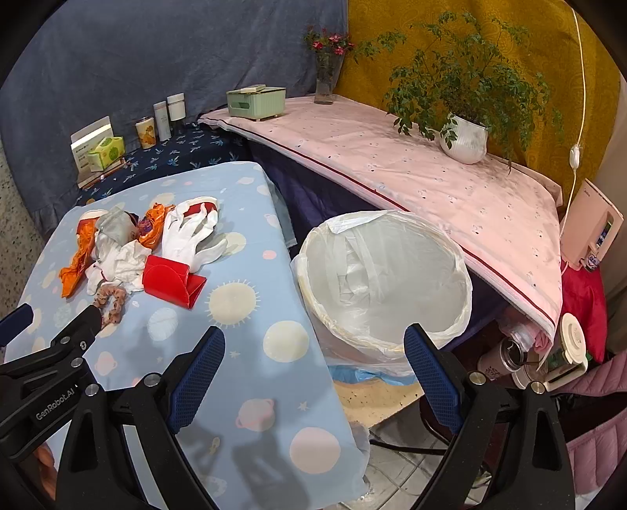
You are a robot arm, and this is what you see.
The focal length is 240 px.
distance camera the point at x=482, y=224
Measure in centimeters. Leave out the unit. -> 37.3
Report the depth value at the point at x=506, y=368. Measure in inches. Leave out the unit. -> 14.8
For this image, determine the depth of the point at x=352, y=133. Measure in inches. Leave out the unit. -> 25.5
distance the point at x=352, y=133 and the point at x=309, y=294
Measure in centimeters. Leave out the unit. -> 57.5
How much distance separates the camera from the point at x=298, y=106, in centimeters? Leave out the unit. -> 93.9
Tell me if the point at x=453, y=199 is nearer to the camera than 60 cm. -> Yes.
